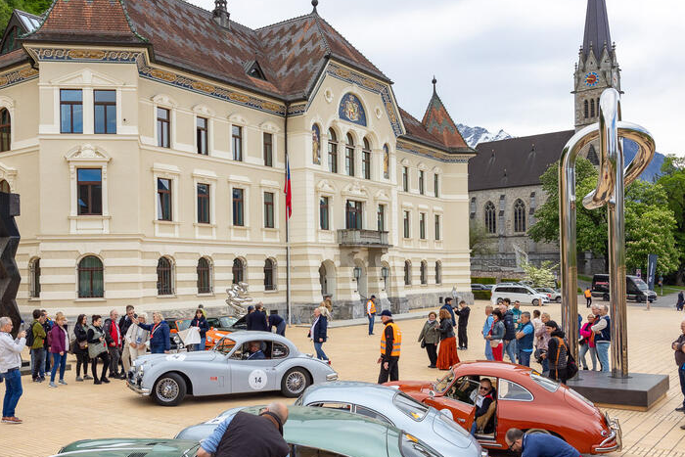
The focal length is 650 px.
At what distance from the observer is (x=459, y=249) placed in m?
52.0

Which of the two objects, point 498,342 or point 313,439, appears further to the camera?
point 498,342

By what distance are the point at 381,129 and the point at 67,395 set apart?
3036 centimetres

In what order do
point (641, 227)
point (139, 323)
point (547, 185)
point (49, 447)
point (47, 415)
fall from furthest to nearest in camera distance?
point (547, 185) > point (641, 227) > point (139, 323) > point (47, 415) > point (49, 447)

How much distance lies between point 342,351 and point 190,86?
15.9m

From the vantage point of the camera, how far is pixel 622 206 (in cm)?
1485

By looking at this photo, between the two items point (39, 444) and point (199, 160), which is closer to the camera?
point (39, 444)

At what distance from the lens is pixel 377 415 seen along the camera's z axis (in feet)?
25.4

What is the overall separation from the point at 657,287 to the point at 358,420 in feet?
239

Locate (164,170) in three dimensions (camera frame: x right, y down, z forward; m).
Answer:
(-8.37, -2.70, 30.36)

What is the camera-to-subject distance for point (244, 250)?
34.3m

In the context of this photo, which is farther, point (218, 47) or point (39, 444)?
point (218, 47)

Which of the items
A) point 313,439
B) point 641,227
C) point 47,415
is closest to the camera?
point 313,439

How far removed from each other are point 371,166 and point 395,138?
3326 millimetres

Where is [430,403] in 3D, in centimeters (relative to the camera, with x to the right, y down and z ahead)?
(134, 271, 1000)

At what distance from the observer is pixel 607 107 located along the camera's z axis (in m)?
14.8

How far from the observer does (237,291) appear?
31.6m

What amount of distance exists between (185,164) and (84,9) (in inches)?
317

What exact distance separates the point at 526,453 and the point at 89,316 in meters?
22.8

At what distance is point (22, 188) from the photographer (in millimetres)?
29056

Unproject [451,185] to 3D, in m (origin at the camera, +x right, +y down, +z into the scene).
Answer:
(8.45, -3.30, 51.84)

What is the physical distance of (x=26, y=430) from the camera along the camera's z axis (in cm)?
1130

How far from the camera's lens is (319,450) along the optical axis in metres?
5.48
